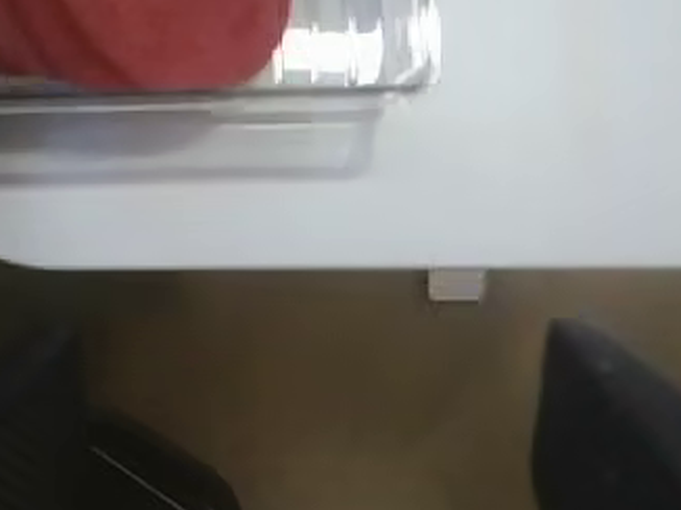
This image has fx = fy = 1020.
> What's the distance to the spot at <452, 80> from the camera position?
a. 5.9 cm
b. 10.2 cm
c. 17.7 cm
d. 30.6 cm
d
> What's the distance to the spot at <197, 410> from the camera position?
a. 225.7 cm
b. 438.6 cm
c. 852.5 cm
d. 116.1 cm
d
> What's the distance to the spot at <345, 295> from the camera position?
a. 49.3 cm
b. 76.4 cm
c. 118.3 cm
c
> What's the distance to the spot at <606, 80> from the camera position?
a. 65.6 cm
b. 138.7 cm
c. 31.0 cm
c
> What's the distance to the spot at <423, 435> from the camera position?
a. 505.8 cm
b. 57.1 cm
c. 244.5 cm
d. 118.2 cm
d
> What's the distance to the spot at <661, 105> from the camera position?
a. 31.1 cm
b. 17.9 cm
a
